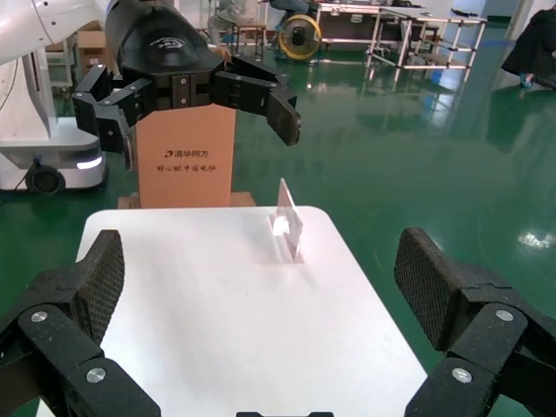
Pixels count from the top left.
Where along the depth axis is pixel 413,130, counting from the camera? Tell me briefly. 3.36 m or so.
Which object has the greater depth, pixel 553,226 or pixel 451,62? Tell me briefly. That's pixel 451,62.
Guess how far pixel 177,385 is from the lens. Tell me briefly. About 0.59 m from the camera.
